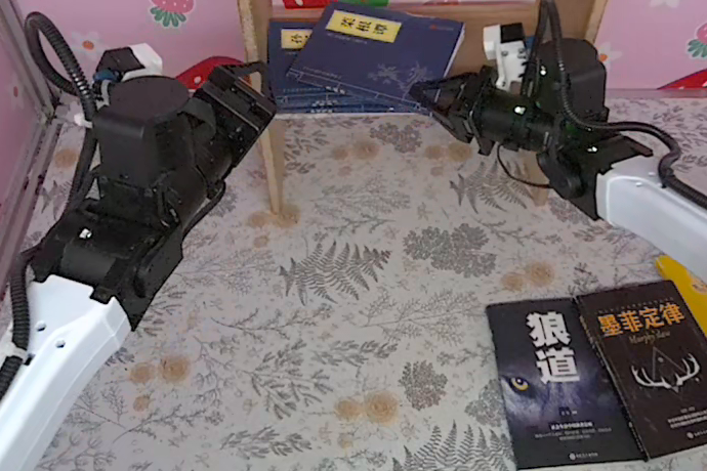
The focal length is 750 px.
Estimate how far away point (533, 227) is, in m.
1.08
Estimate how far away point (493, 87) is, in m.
0.83
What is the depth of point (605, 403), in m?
0.89
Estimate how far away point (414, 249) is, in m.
1.06
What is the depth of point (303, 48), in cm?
94.1
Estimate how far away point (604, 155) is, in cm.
71.7
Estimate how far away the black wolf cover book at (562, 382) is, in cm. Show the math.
Real size ≈ 20.6 cm
Opposite edges: (545, 299), (578, 465)
Size in the image = √((578 − 545)² + (465 − 299)²) = 169 px
Distance from the camera = focal length × real size ÷ size in the image = 750 × 20.6 ÷ 169 = 91.4 cm
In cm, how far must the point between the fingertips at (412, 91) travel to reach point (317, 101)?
11.7
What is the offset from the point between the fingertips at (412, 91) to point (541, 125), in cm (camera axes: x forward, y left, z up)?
-10.0, -12.8, -4.6
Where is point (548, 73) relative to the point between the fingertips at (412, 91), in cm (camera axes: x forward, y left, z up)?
-15.4, -12.3, 0.2
